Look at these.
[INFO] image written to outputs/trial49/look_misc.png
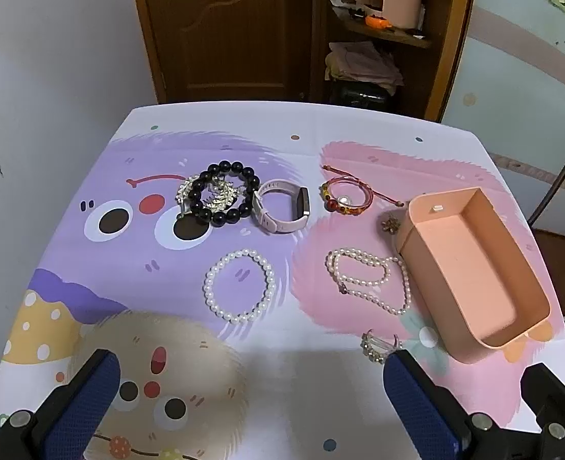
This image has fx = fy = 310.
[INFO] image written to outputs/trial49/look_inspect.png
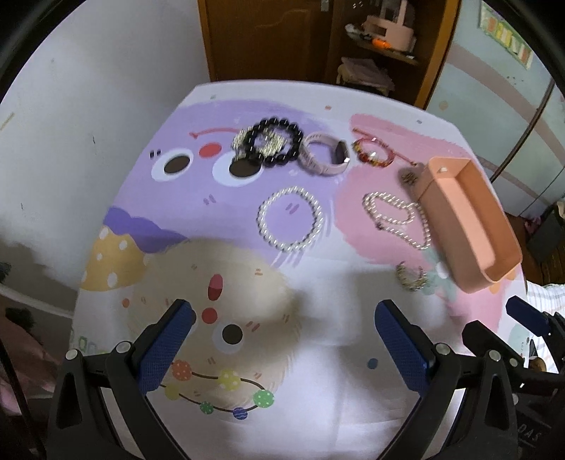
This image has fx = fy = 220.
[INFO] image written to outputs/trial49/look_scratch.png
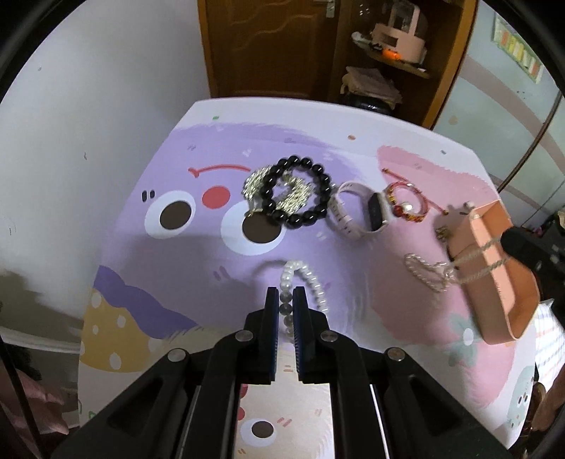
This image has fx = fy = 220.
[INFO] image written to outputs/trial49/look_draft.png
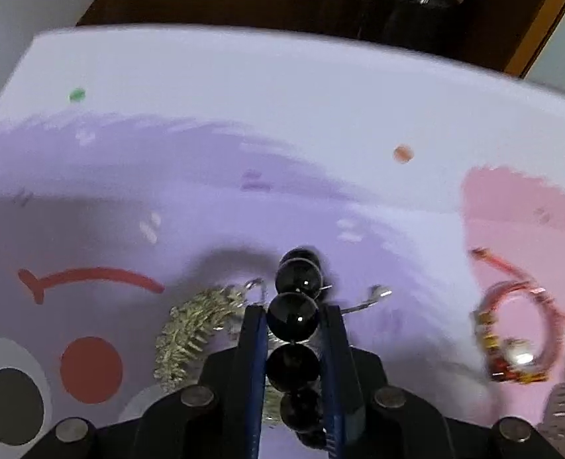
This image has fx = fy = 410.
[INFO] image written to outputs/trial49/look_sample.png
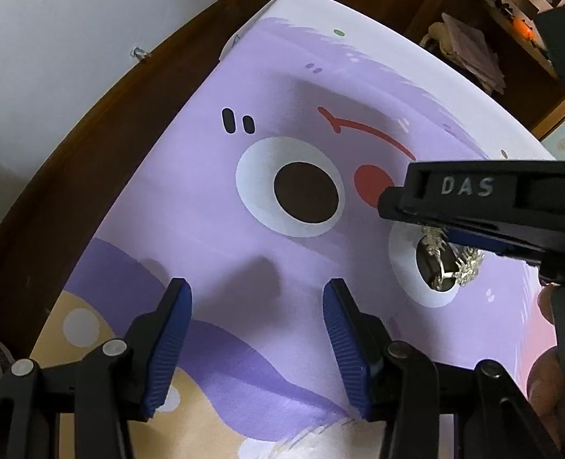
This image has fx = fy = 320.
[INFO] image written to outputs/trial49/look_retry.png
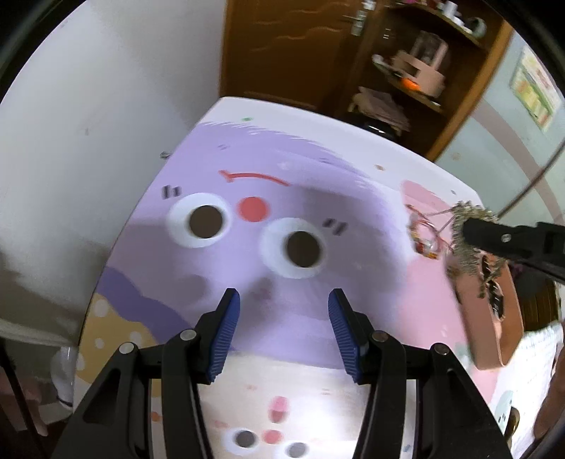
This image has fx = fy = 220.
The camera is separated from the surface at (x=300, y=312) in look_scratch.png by 9.8 centimetres.
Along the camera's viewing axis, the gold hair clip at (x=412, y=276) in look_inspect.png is 20.0 centimetres out.
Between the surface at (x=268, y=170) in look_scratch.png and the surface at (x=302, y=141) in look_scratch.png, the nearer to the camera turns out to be the surface at (x=268, y=170) in look_scratch.png.
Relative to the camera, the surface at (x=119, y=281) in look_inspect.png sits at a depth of 19.1 centimetres.
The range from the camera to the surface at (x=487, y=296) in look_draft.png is 22.0 centimetres.
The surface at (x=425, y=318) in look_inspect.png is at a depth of 17.9 centimetres.
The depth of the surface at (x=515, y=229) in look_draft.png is 24.7 centimetres.
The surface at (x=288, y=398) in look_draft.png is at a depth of 11.7 centimetres.
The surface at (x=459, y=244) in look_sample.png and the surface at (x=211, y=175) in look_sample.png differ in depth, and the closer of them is the surface at (x=211, y=175) in look_sample.png.
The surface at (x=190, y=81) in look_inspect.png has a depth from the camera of 103.8 centimetres.
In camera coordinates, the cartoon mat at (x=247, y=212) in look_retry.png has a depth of 22.5 centimetres.
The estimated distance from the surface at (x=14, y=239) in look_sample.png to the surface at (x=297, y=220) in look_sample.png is 88.8 centimetres.
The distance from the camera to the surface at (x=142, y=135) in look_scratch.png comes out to 77.2 centimetres.
